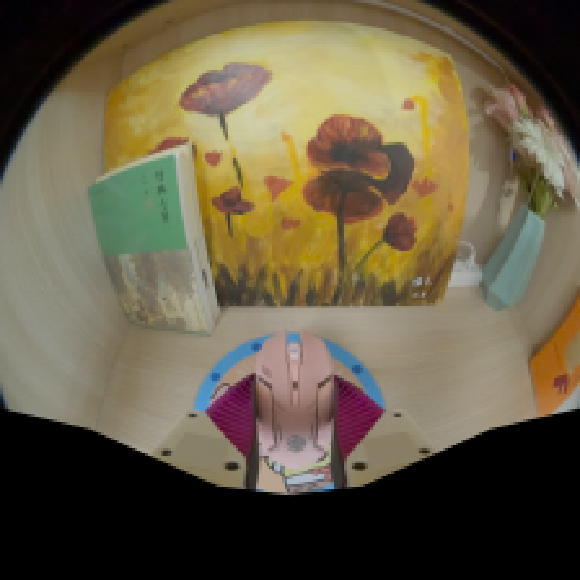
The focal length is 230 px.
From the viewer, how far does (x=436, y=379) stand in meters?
0.225

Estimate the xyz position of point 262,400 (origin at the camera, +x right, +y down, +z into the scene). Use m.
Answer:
(-0.017, 0.069, 0.129)

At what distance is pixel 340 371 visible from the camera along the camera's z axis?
24.9 cm

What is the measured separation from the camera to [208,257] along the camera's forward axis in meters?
0.279

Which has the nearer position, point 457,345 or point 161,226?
point 161,226

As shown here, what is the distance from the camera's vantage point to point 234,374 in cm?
25.5

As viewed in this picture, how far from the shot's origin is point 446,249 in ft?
0.798

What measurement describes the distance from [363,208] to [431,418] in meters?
0.257

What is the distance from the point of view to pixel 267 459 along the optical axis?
182 mm

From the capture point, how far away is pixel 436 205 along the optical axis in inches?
8.44

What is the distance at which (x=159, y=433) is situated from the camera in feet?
0.640

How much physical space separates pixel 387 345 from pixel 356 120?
0.884 feet

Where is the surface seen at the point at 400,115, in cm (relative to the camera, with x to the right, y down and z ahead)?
(11.6, -18.4, 16.2)

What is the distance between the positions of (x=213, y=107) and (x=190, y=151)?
0.193 ft

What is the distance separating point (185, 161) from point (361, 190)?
7.51 inches

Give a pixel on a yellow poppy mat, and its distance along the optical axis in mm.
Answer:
(299, 169), 214 mm

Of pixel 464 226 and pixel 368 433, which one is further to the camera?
pixel 464 226
